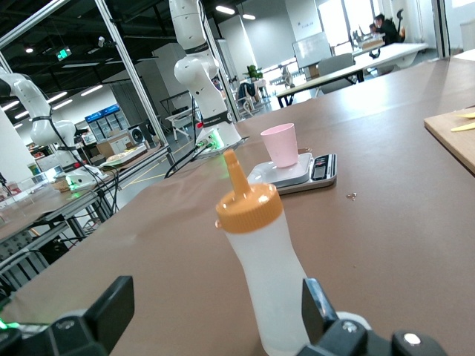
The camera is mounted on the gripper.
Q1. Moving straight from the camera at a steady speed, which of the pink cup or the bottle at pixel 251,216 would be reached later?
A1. The pink cup.

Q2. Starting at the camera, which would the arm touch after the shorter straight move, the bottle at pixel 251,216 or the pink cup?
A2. The bottle.

